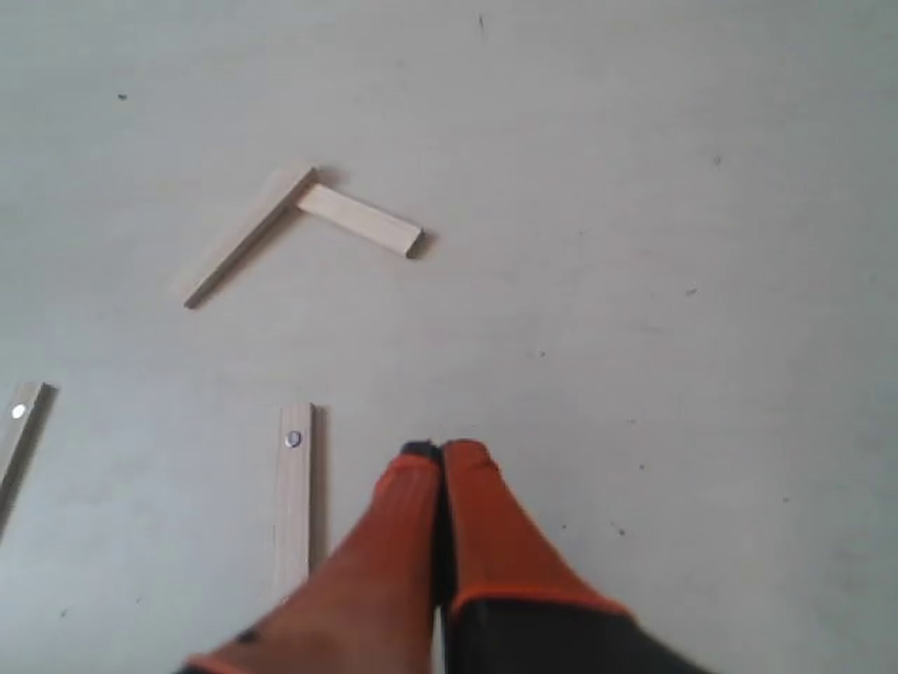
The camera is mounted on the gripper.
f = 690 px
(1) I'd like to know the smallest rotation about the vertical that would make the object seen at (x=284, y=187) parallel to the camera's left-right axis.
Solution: 46°.
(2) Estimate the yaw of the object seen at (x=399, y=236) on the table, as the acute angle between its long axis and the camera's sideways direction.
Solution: 33°.
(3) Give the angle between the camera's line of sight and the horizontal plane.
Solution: 61°.
